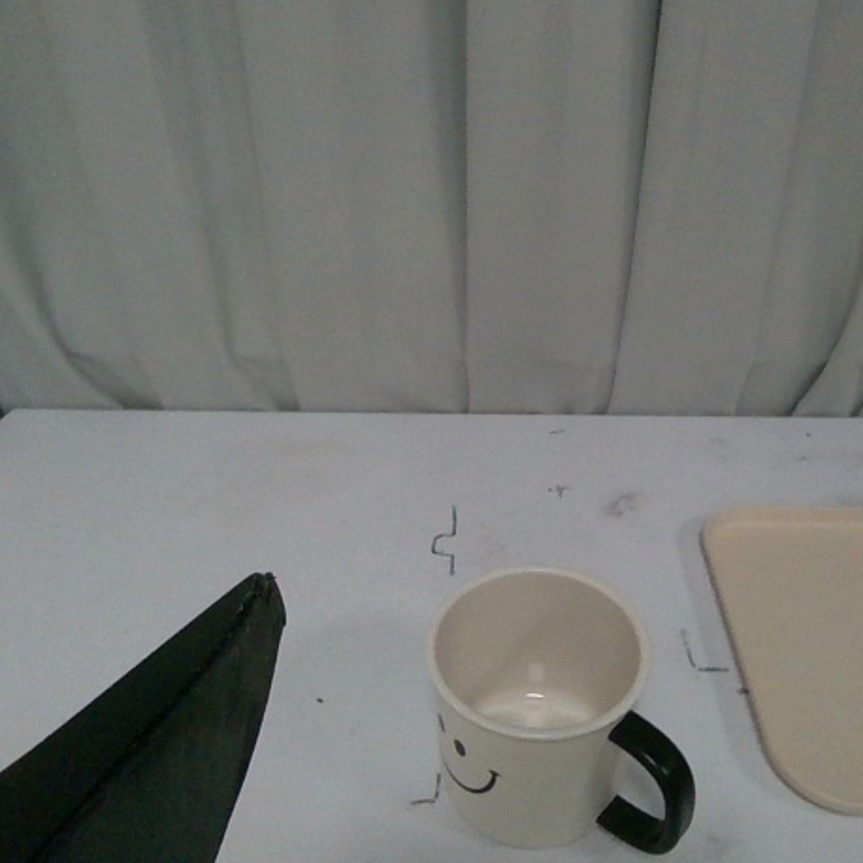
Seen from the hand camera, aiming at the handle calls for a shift down.
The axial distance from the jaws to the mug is 7.6 inches.
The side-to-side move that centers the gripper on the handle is 2.0 inches to the right.
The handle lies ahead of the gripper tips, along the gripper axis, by 4.1 inches.
